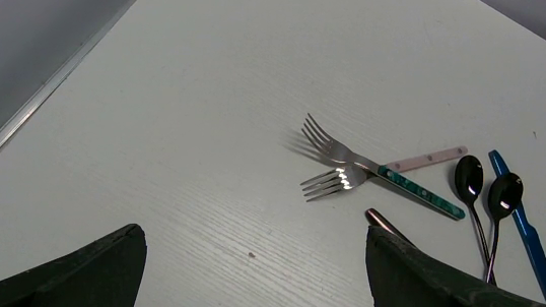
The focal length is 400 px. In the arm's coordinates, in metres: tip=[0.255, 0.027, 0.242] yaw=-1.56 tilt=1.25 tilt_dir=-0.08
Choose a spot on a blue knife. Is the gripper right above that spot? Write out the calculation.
Blue knife: pixel (530, 236)
Spot straight below the gripper: (200, 295)
Error right in the image: about 0.373 m
Error up in the image: about 0.072 m
Image right, in the arm's axes = (cos(yaw), sin(yaw)) = (cos(-1.56), sin(-1.56)) = (0.011, -1.000)
Image up, in the arm's axes = (-sin(yaw), cos(yaw)) = (1.000, 0.011)
Move = error right * image right + error up * image up = 0.373 * (0.011, -1.000) + 0.072 * (1.000, 0.011) = (0.076, -0.372) m
Target = tip + move = (0.255, 0.027) + (0.076, -0.372) = (0.331, -0.345) m
Length of the move = sqrt(0.076^2 + (-0.372)^2) = 0.380 m
Lined up (within 0.02 m)? 0.380 >= 0.02, so no
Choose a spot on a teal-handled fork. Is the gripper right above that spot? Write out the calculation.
Teal-handled fork: pixel (327, 144)
Spot straight below the gripper: (200, 295)
Error right in the image: about 0.127 m
Error up in the image: about 0.160 m
Image right, in the arm's axes = (cos(yaw), sin(yaw)) = (cos(-1.56), sin(-1.56)) = (0.011, -1.000)
Image up, in the arm's axes = (-sin(yaw), cos(yaw)) = (1.000, 0.011)
Move = error right * image right + error up * image up = 0.127 * (0.011, -1.000) + 0.160 * (1.000, 0.011) = (0.161, -0.125) m
Target = tip + move = (0.255, 0.027) + (0.161, -0.125) = (0.416, -0.098) m
Length of the move = sqrt(0.161^2 + (-0.125)^2) = 0.204 m
Lined up (within 0.02 m)? 0.204 >= 0.02, so no
